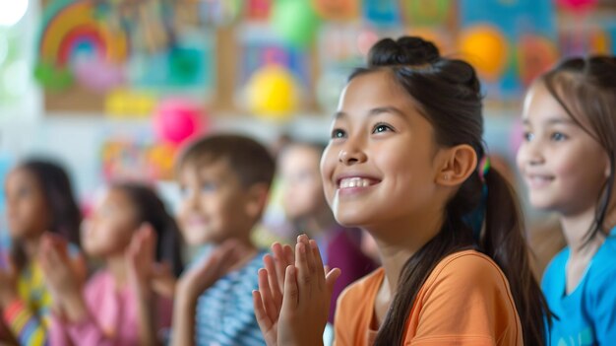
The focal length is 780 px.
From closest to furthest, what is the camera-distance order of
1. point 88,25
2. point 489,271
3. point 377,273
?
point 489,271 < point 377,273 < point 88,25

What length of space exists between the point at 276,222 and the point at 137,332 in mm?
1508

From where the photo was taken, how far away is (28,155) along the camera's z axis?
11.3 feet

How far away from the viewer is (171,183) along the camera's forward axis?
3.53 m

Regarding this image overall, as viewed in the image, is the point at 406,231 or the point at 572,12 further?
the point at 572,12

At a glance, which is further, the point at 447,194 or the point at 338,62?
the point at 338,62

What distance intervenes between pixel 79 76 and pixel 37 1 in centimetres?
40

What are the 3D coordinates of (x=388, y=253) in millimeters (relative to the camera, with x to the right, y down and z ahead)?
(112, 113, 1083)

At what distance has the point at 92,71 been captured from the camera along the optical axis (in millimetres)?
3586

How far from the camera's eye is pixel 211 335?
4.97 feet

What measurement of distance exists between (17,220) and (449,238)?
1561 mm

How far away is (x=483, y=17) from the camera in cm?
400

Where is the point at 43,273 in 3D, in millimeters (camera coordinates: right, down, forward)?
(-615, 234, 1805)

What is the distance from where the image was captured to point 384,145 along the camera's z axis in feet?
3.33

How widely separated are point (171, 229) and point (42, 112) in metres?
1.74

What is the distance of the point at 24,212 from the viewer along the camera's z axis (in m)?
2.23

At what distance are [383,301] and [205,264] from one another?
18.8 inches

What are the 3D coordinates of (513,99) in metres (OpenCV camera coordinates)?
(1.06, -0.38, 4.02)

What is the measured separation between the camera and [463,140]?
1083mm

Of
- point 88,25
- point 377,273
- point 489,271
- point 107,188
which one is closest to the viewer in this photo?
point 489,271

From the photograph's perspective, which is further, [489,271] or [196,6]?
[196,6]

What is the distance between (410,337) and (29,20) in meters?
3.20

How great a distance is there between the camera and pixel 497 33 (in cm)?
393
